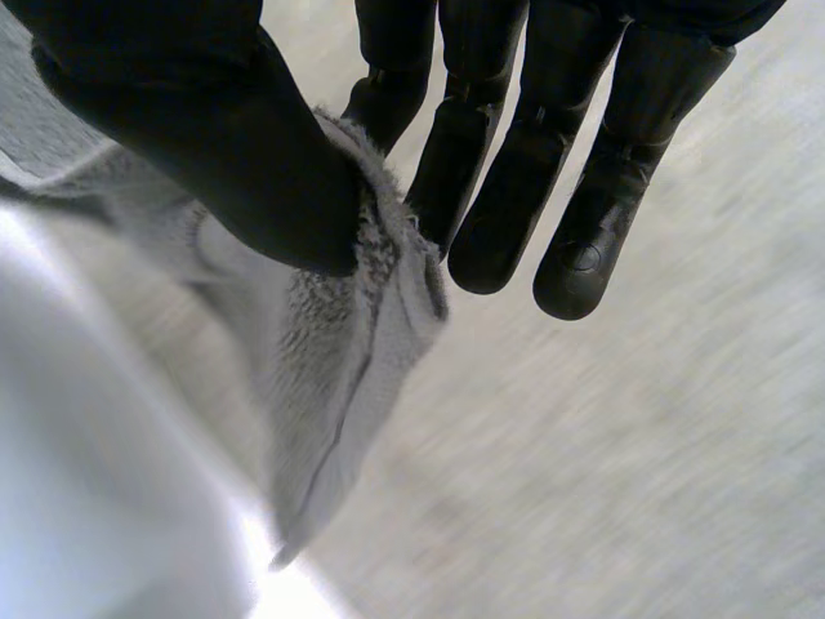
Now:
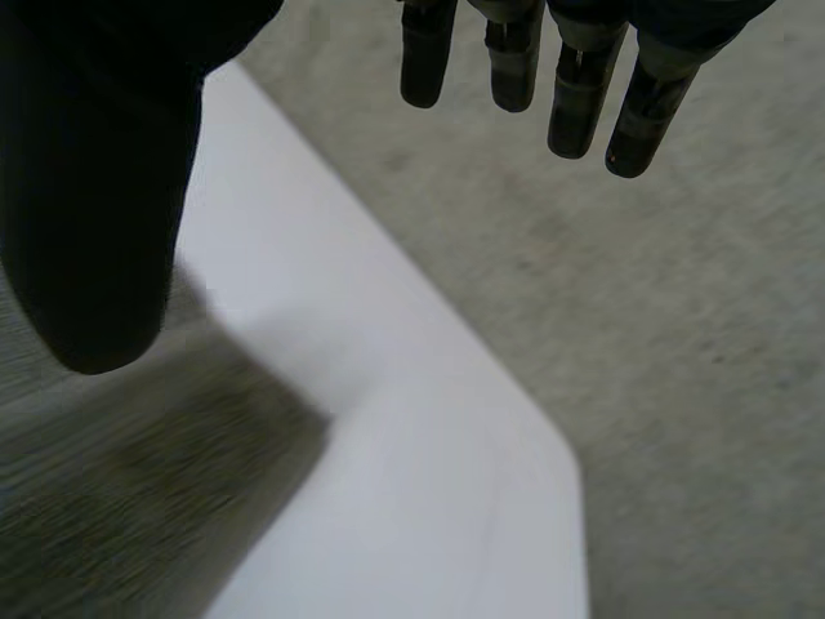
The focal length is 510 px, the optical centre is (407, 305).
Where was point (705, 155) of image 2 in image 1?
[592, 434]
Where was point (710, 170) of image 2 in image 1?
[600, 450]
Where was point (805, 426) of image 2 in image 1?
out of view
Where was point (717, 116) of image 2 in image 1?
[596, 396]
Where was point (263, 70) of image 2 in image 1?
[145, 341]
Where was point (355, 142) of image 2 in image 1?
[235, 416]
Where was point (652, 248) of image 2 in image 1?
[556, 534]
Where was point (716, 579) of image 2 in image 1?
out of view
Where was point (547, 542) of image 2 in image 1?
out of view
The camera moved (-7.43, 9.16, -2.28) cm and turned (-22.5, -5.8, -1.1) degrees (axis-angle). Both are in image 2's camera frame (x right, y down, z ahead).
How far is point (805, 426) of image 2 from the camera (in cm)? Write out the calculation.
In image 1: out of view, so can't triangulate
Depth by eye ≈ 59.3 cm
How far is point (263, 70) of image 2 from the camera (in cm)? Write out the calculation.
In image 1: (145, 341)
Lens distortion: small
Without the rotation = (145, 341) rotated by (22.5, 5.8, 1.1) degrees = (197, 133)
Shift in x = 197 - 263 = -66 px
Pixels from centre = 197 - 407 = -210 px
Depth = (focal length · move right - pixels from centre · move ahead) / shift = (510 · (-7.43) - (-210) · (-2.28)) / (-66) = (-3789.3 - 478.8) / (-66) = -4268.1 / (-66) = 64.7 cm
